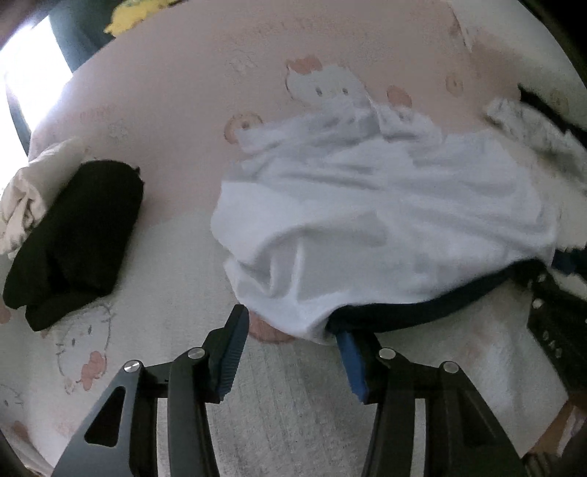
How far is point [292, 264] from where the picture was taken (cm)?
Maybe 9.6 cm.
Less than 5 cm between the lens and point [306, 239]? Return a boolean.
False
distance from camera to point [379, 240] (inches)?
The depth is 3.8 in.
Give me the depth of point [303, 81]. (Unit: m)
Point [303, 81] sits about 0.326 m away.
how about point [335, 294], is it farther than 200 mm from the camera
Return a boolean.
False
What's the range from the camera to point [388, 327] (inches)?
3.3 in from the camera.
